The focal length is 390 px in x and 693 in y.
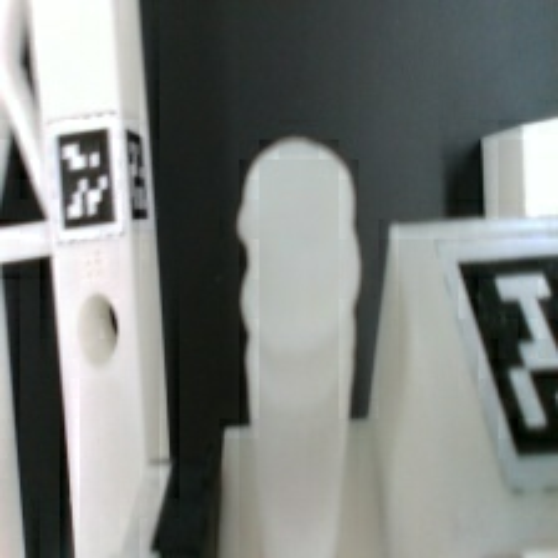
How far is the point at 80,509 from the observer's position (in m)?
0.153

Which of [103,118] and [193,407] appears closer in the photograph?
[103,118]

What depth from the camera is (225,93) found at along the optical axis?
17.7 cm

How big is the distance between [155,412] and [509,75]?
0.176m

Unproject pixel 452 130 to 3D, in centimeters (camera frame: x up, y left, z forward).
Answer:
(3.6, -7.6, 17.7)

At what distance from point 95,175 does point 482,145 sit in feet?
0.532

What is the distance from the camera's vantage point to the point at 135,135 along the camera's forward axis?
0.161m

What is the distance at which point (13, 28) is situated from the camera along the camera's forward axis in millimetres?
153

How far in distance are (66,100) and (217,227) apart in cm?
6.5

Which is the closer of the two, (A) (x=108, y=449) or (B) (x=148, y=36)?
(A) (x=108, y=449)

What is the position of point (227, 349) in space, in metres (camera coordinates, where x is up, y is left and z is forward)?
(-0.020, 0.025, 0.181)

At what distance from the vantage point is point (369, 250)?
0.590 feet

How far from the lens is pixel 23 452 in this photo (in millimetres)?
182

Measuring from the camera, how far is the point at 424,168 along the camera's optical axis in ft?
0.584

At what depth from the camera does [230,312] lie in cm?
18.1

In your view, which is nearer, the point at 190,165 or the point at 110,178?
the point at 110,178

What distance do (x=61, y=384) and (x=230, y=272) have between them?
0.272ft

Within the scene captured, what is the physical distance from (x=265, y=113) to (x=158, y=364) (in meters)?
0.079

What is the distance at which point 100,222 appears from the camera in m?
0.148

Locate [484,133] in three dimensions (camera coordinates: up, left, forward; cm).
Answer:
(3.6, -9.0, 17.7)

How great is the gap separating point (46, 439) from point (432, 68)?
199 mm
